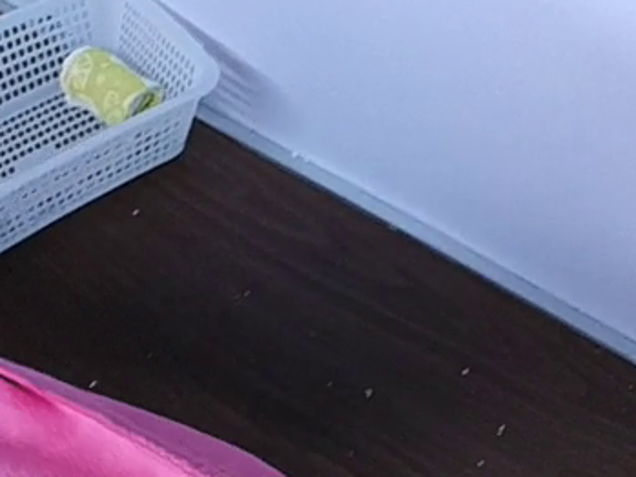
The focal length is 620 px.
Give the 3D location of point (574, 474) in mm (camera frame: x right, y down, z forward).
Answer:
(205, 193, 446)

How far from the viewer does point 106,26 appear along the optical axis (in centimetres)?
67.9

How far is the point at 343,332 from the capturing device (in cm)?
51.9

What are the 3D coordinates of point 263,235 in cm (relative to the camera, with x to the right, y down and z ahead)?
(-5.1, -0.3, 57.6)

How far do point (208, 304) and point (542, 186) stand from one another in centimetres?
30.3

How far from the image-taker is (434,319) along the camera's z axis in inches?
20.99

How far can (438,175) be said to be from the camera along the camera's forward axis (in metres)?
0.56

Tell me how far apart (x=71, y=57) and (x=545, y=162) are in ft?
1.65

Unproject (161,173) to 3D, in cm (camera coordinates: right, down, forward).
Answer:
(-16.0, -6.6, 61.5)

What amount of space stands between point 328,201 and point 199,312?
0.17 metres

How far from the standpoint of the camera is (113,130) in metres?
0.50

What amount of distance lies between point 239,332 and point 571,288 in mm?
311

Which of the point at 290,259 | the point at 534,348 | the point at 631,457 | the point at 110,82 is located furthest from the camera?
the point at 110,82

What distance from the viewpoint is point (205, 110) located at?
68.1 centimetres

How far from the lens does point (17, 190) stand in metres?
0.46

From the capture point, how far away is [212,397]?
473mm

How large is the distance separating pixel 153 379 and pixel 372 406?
177 mm

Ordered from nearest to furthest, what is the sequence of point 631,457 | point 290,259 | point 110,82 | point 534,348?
point 631,457, point 534,348, point 290,259, point 110,82

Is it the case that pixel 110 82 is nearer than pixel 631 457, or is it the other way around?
pixel 631 457

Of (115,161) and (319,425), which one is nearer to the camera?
(319,425)

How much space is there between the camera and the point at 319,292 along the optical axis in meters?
0.54

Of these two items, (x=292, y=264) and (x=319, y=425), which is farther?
(x=292, y=264)
